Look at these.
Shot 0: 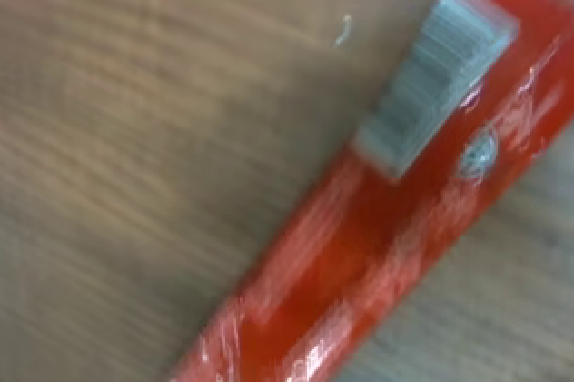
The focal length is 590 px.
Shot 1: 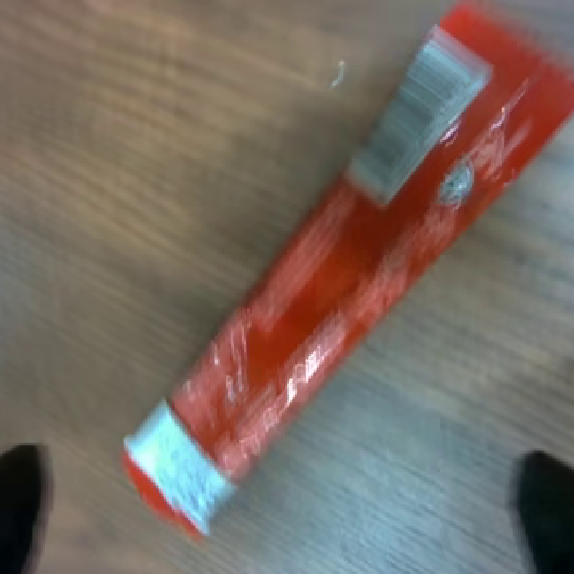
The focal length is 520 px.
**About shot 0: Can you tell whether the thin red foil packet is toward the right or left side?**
right

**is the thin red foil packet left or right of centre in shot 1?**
right

